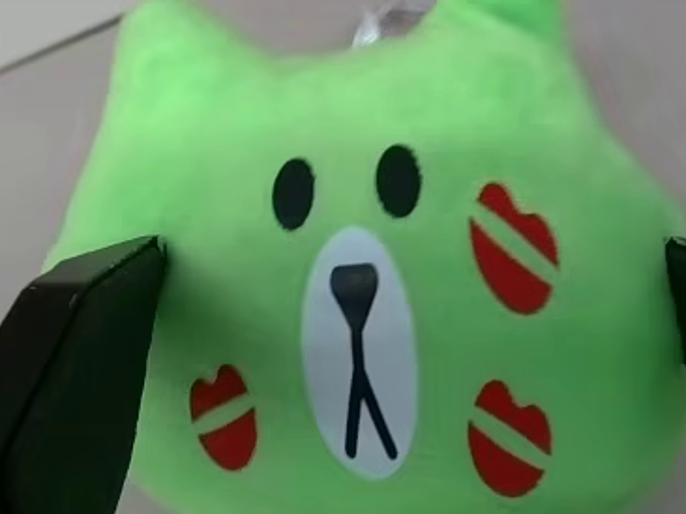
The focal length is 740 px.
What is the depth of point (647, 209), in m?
0.101
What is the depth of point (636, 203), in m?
0.100
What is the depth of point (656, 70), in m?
0.162
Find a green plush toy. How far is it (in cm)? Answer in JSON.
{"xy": [415, 368], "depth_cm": 9.3}
